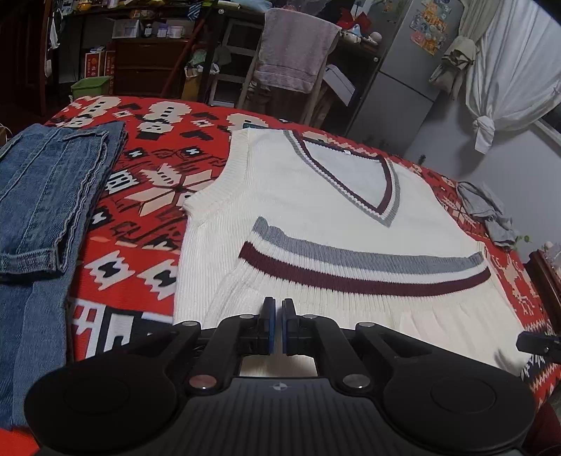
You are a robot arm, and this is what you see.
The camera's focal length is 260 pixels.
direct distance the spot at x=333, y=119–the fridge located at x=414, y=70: 26 inches
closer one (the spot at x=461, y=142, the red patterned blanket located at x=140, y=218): the red patterned blanket located at x=140, y=218
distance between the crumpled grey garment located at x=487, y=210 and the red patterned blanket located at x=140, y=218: 25 inches
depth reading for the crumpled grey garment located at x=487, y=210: 17 inches
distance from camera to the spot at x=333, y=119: 64 inches
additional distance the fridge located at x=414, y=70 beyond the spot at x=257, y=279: 40 inches
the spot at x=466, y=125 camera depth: 47 inches
